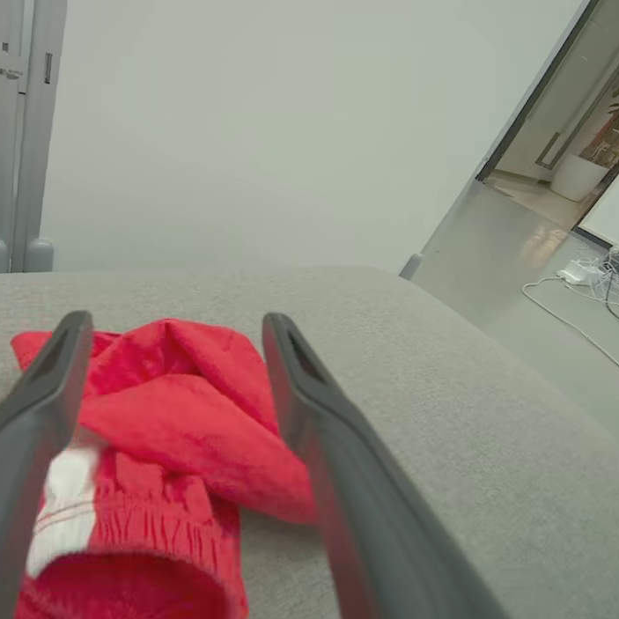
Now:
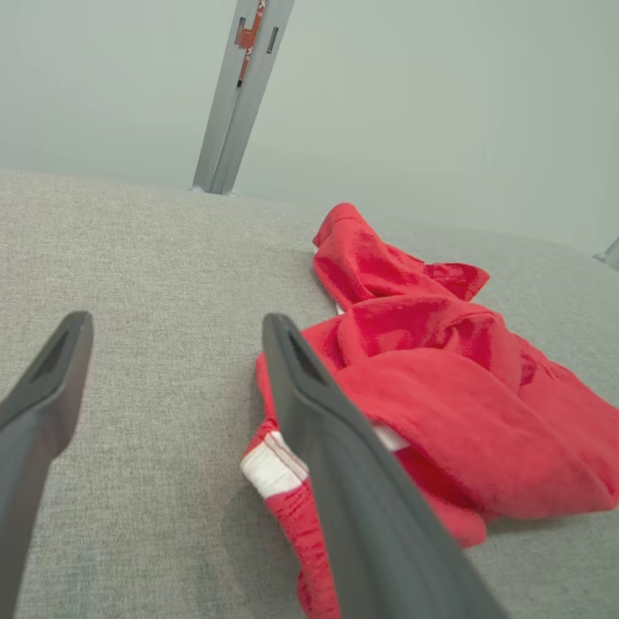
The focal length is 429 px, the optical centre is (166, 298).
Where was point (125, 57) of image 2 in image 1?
out of view
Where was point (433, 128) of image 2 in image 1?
[245, 153]
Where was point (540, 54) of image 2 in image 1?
[335, 73]
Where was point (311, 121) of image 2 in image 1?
[114, 155]
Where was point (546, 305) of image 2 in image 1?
[347, 375]
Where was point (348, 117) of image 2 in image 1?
[154, 149]
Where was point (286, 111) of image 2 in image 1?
[83, 147]
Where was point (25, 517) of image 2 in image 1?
on the gripper
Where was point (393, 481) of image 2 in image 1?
on the gripper
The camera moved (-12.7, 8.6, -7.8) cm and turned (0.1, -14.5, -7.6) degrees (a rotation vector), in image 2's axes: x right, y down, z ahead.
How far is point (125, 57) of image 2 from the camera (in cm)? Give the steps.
Match in image 1: out of view, so can't triangulate
Estimated depth ≈ 61.4 cm
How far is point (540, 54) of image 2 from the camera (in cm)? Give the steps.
Match in image 1: (335, 73)
Lens distortion: too large to triangulate
Estimated depth ≈ 67.9 cm
